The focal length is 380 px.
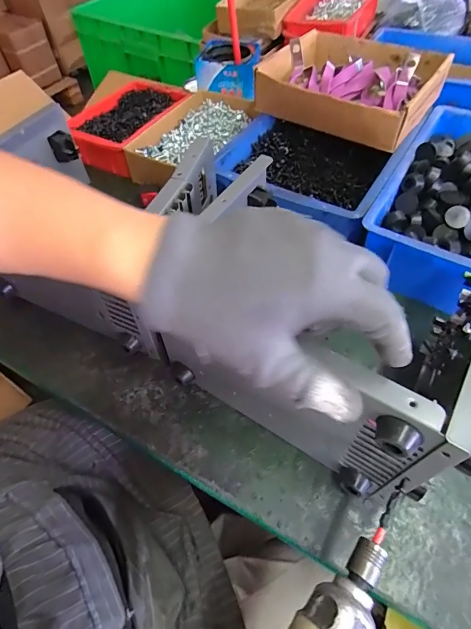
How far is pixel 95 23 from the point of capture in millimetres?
981

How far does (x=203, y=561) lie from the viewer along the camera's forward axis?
44.2 cm

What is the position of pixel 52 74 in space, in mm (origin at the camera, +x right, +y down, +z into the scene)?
(-1094, -1435, 2253)

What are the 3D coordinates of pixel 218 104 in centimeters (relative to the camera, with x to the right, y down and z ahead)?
(-2.9, -35.8, 64.3)

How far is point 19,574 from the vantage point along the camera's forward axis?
0.296 meters

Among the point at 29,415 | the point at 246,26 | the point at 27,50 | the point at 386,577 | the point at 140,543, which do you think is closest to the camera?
the point at 386,577

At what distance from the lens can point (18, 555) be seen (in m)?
0.300

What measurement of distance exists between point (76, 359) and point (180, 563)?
0.890ft

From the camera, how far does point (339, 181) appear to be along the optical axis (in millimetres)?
532

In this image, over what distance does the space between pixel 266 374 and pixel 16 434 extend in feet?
1.358

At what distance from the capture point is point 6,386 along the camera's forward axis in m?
0.615

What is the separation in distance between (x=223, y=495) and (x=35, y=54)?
2.706m

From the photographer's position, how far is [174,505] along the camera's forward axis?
498mm

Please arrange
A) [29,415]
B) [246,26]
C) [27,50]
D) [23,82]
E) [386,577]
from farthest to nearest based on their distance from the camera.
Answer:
[27,50] > [23,82] > [246,26] > [29,415] > [386,577]

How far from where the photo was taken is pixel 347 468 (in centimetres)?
30.8

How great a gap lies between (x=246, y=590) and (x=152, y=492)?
16.7 cm

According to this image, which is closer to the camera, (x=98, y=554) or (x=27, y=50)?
(x=98, y=554)

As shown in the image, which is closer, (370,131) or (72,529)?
(72,529)

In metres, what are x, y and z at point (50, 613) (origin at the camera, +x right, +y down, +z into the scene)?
(-0.139, 0.224, 0.282)

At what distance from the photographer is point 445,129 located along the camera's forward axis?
1.784 ft

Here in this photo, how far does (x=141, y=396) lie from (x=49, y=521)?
132mm

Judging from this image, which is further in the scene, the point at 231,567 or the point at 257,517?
the point at 231,567

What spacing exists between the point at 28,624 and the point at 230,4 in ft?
2.488
